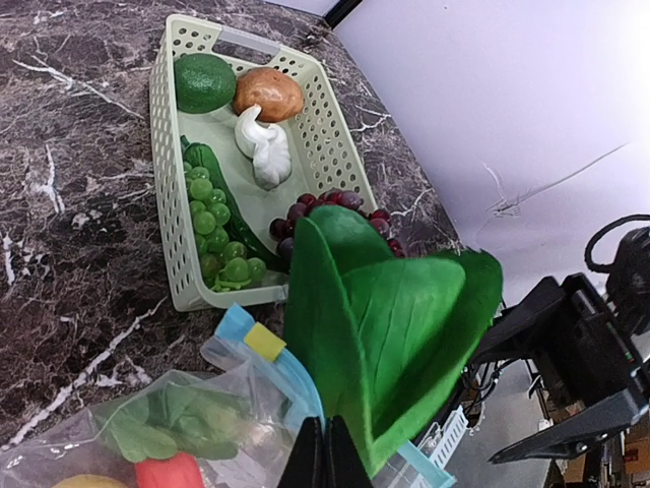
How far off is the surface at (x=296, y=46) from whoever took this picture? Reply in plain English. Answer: The surface at (x=296, y=46) has a depth from the camera of 56 centimetres.
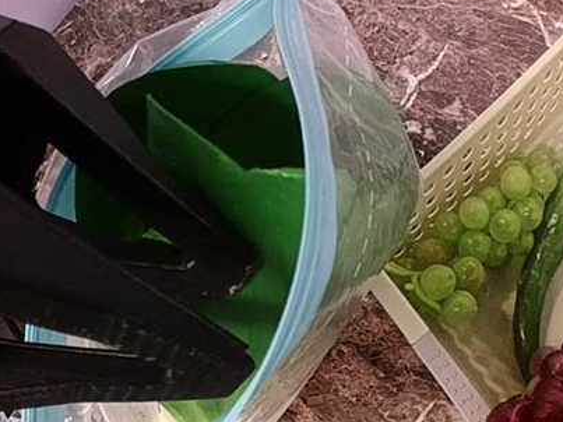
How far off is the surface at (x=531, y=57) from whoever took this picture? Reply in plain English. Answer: The surface at (x=531, y=57) has a depth from the camera of 33 centimetres.
